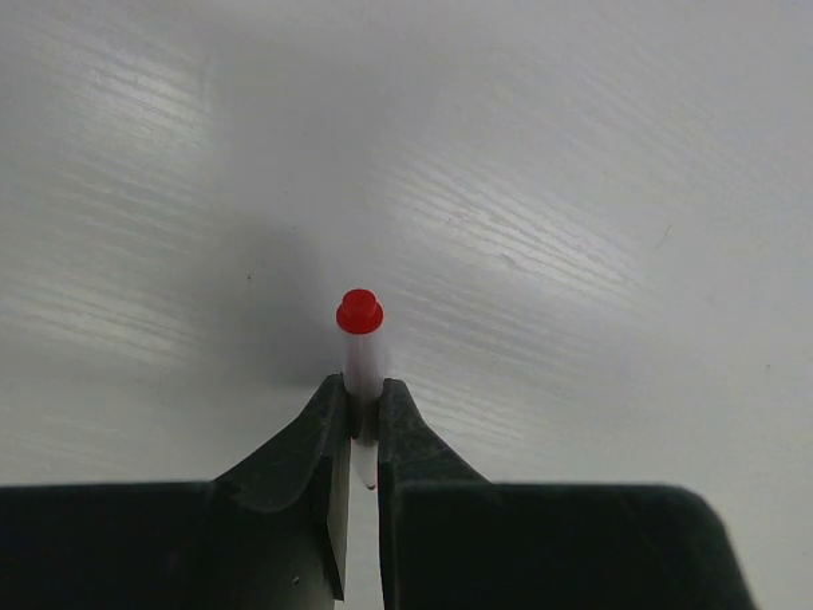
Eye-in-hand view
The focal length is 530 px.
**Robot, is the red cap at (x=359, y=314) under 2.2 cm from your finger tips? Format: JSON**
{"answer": false}

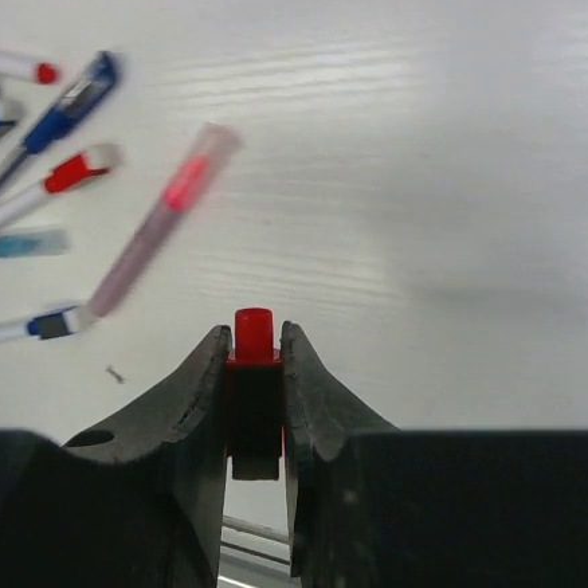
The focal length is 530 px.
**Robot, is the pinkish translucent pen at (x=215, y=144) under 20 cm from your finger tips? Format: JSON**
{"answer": true}

